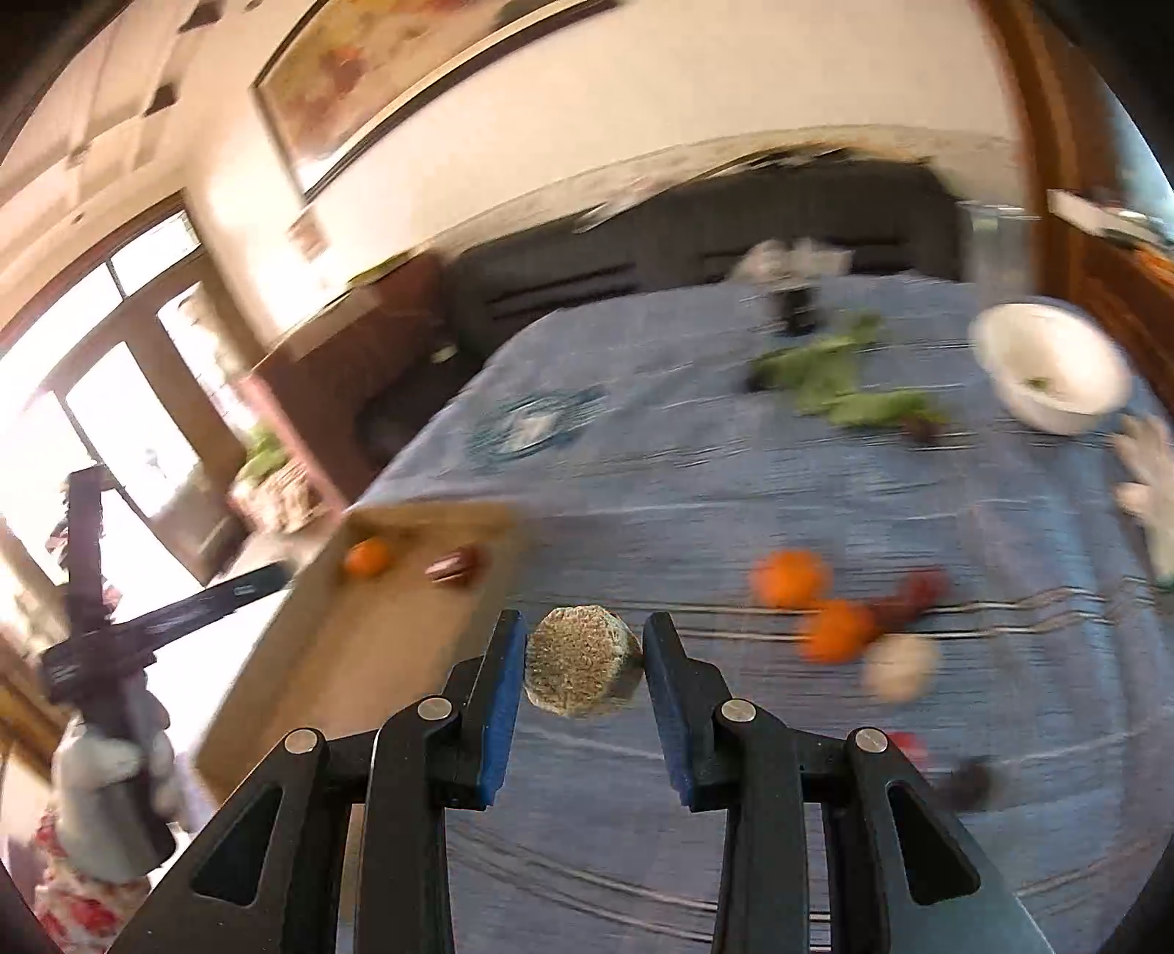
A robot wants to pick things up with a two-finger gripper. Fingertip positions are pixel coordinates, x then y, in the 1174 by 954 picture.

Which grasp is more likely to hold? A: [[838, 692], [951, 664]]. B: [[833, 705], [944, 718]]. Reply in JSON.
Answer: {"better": "A", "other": "slips"}

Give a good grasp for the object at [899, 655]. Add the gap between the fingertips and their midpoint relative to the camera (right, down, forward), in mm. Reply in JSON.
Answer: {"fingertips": [[848, 667], [938, 685]], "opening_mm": 50, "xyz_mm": [147, 80, 162]}

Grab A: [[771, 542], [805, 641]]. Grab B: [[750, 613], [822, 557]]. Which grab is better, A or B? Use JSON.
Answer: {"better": "B", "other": "blocked"}

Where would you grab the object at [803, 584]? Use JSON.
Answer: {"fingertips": [[764, 641], [806, 542]]}

